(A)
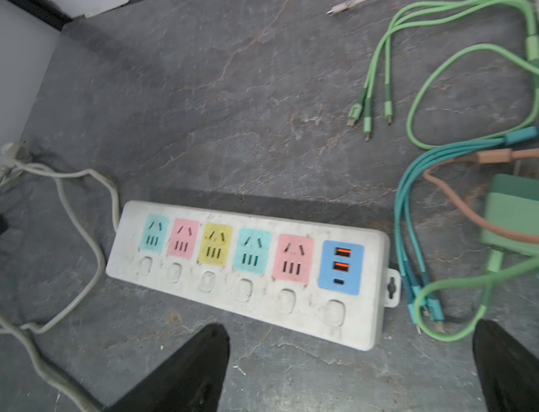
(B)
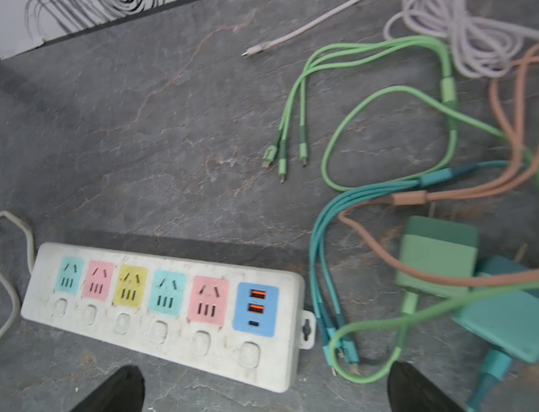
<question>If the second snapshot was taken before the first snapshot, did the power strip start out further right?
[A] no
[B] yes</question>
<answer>[A] no</answer>
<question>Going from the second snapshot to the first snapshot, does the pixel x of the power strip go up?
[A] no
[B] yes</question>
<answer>[B] yes</answer>
